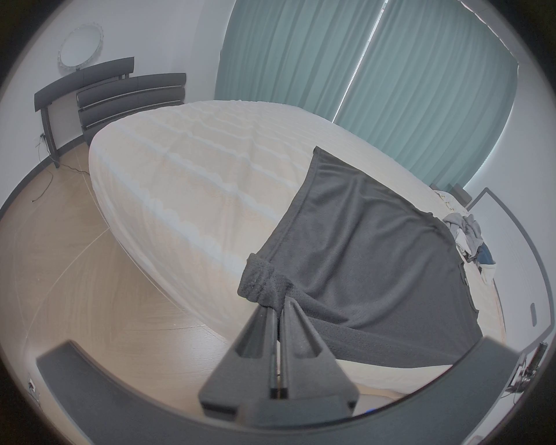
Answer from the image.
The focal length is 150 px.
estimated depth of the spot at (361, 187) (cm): 29
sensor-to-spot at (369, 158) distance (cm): 58
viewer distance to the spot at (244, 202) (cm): 18
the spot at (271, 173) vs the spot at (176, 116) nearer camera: spot at (271, 173)
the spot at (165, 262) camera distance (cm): 15
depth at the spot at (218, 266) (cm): 13
